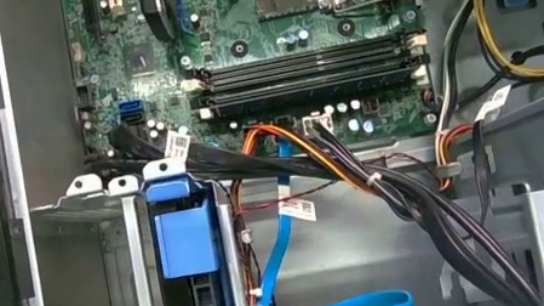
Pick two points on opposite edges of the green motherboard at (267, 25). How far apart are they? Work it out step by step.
Actual size ≈ 25.2 cm
Opposite edges: (68, 36), (422, 17)
Apparent size = √((422 − 68)² + (36 − 17)²) = 355 px
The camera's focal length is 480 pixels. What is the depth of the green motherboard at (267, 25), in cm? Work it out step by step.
Depth = focal length × actual size ÷ apparent size = 480 × 25.2 ÷ 355 = 34.1 cm
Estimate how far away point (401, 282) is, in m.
0.342
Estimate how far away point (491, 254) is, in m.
0.231
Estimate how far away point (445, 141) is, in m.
0.307
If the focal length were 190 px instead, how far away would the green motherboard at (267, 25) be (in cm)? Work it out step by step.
Depth = focal length × actual size ÷ apparent size = 190 × 25.2 ÷ 355 = 13.5 cm
